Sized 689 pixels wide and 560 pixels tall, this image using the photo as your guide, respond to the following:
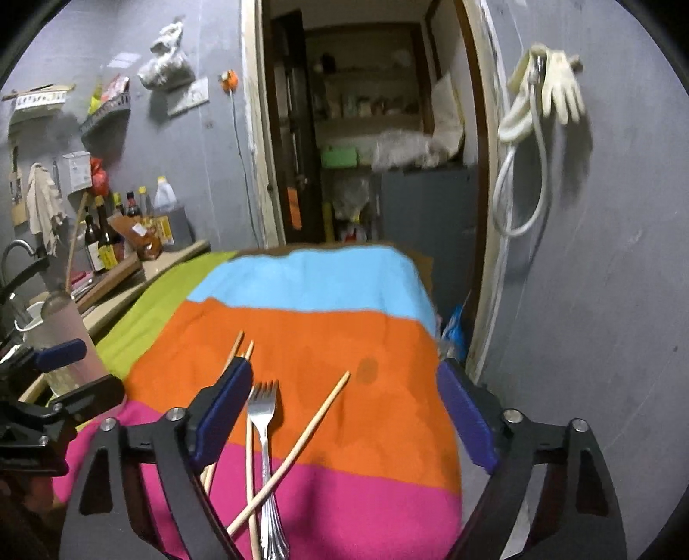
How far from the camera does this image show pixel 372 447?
0.164 metres

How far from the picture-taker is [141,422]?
18.1 centimetres

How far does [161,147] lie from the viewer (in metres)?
0.655

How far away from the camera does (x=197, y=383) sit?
0.235 metres

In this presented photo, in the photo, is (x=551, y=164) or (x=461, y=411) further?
(x=551, y=164)

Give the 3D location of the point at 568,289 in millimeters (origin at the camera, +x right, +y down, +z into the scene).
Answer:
(588, 5, 500)

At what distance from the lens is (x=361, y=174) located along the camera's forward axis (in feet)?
5.936

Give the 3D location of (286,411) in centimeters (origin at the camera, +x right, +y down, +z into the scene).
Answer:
(-4.7, 10.4, 20.3)

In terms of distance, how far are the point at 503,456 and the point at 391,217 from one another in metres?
1.086

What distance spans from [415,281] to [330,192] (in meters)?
1.679

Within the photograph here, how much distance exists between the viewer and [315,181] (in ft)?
4.835

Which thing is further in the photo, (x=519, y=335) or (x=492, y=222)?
(x=519, y=335)

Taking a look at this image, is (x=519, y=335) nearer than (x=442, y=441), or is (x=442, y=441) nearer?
(x=442, y=441)

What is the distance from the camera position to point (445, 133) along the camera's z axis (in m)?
1.250

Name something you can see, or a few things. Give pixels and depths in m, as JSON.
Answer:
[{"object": "metal fork", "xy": [264, 426], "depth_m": 0.178}]

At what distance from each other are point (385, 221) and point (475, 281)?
17.47 inches

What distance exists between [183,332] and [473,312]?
3.197ft

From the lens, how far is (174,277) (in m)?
0.470
